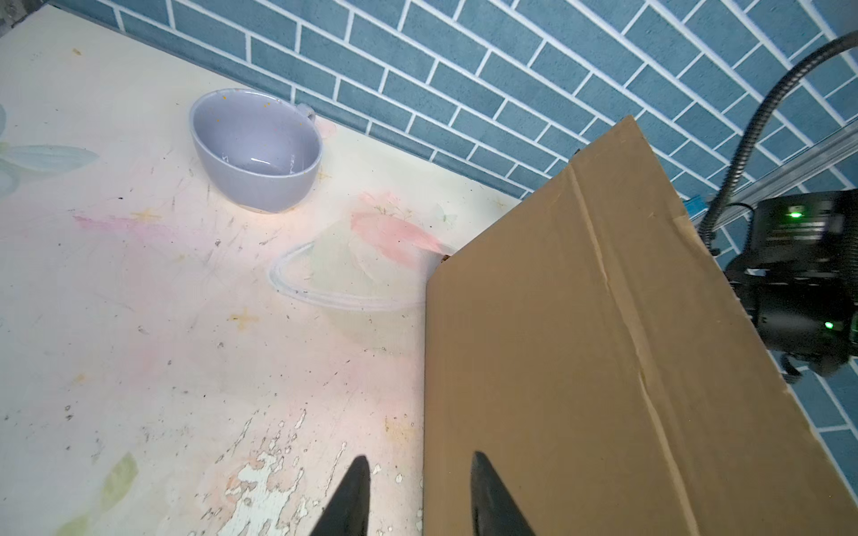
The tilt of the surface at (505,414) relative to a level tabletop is 89 deg.
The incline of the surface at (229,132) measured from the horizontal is 74 deg.
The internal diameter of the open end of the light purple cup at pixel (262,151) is 122 mm.
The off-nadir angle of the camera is 44 deg.
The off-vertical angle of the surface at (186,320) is 90 deg.
